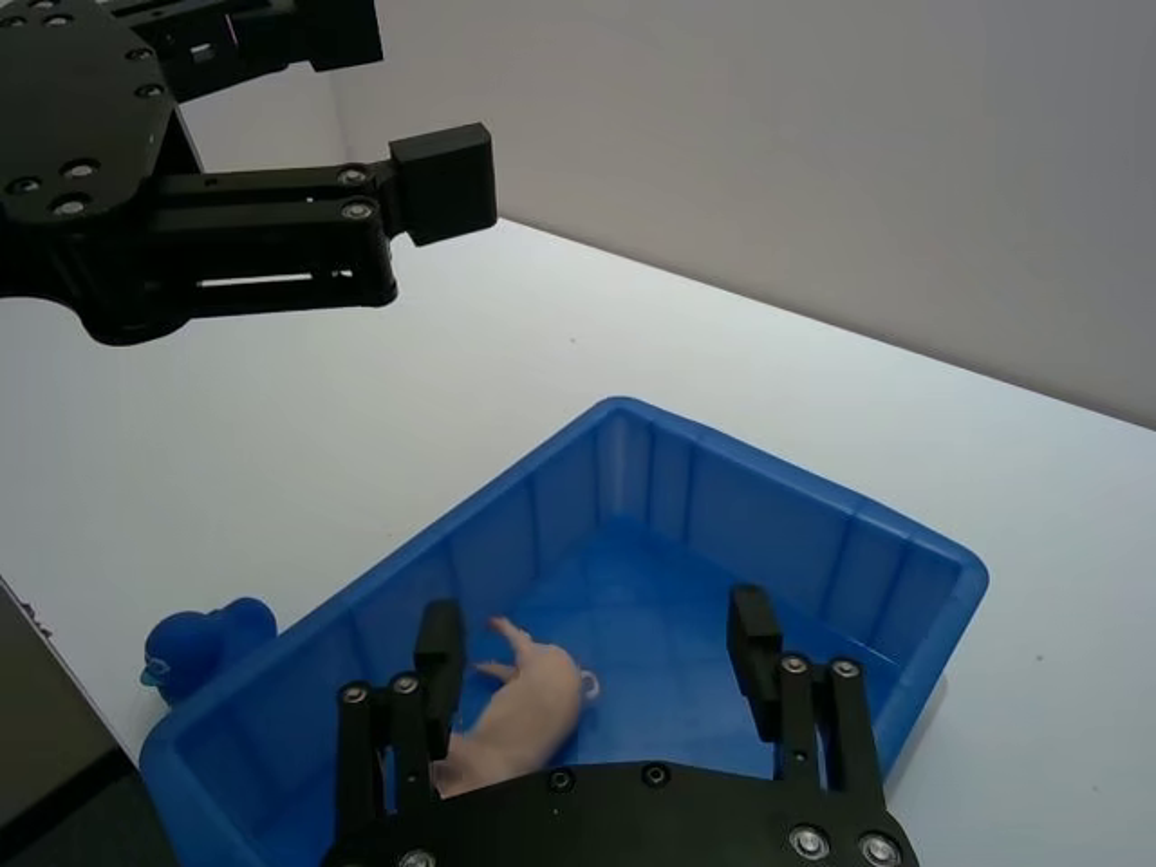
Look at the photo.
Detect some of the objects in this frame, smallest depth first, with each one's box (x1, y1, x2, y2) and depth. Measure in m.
- pink toy pig: [432, 618, 600, 798]; 0.260 m
- blue rubber duck: [139, 598, 276, 706]; 0.275 m
- blue plastic bin: [141, 399, 988, 867]; 0.361 m

